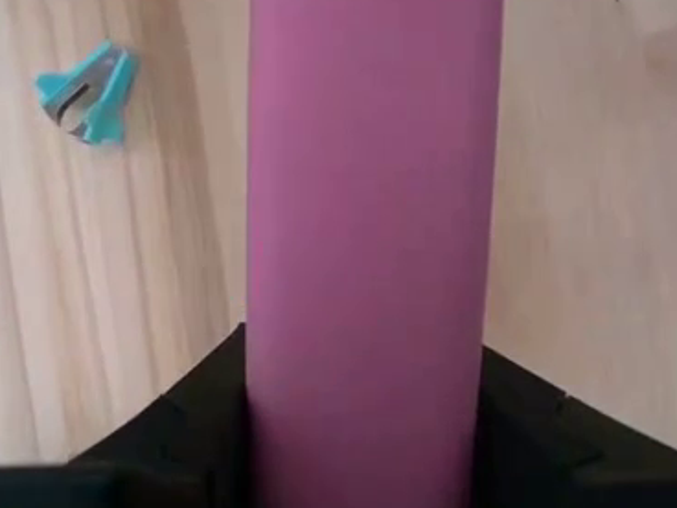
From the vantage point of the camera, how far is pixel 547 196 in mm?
261

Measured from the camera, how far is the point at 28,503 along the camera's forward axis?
0.111ft

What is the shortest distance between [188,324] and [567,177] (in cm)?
19.7

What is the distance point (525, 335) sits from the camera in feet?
0.864

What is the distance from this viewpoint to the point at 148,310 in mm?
319

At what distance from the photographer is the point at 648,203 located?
250 millimetres

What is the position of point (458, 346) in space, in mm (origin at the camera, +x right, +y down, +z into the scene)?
(15, 12, 76)

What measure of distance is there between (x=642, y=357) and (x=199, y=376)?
22.3cm

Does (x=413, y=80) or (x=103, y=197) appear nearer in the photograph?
(x=413, y=80)

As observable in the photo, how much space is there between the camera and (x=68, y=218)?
33.5cm

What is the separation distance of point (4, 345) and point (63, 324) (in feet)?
0.158

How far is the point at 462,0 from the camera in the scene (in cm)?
7.1

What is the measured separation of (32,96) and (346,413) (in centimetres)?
34.5

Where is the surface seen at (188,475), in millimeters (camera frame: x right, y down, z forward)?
(-14, 21, 54)

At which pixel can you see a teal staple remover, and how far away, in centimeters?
(92,92), 31.5 centimeters

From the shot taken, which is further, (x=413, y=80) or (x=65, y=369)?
(x=65, y=369)

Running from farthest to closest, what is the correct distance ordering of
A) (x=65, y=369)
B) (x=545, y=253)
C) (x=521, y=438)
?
(x=65, y=369)
(x=545, y=253)
(x=521, y=438)

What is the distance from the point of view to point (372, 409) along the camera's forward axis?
2.97 inches
